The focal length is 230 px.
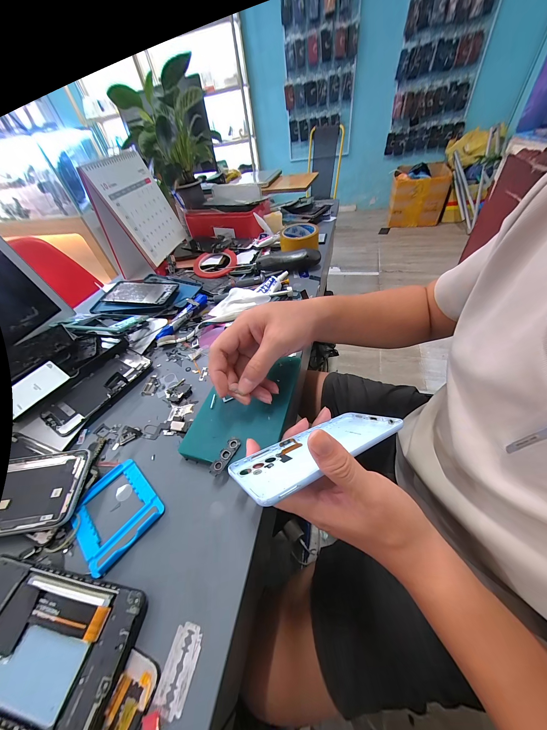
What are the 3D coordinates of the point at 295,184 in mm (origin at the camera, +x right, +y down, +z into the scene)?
(130, -1042, 1354)

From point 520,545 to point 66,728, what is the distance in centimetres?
32.9

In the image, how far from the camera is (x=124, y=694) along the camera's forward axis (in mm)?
158

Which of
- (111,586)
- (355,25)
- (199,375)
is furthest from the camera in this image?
(355,25)

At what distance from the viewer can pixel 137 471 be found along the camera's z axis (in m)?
0.265

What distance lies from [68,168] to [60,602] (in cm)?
240.4

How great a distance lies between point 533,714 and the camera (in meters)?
0.136

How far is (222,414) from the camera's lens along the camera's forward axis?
284mm

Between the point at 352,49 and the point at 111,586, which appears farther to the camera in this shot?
the point at 352,49

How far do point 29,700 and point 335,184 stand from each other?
2966 millimetres

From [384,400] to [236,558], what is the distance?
443 mm

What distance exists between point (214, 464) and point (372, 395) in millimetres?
430

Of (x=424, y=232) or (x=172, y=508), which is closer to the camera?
(x=172, y=508)

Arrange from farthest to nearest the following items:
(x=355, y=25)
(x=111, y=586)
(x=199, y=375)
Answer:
(x=355, y=25) → (x=199, y=375) → (x=111, y=586)

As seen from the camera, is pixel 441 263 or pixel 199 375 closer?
pixel 199 375

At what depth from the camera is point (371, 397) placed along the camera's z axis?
21.72 inches

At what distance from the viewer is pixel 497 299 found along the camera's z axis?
237 millimetres

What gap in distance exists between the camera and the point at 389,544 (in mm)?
172

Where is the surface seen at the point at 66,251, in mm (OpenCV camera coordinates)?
(-1640, -899, 1856)

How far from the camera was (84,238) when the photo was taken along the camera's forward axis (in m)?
1.795

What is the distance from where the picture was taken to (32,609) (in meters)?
0.182

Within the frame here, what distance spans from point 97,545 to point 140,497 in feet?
0.155

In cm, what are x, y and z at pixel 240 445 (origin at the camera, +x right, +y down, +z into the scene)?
(-3.6, 8.8, 25.5)
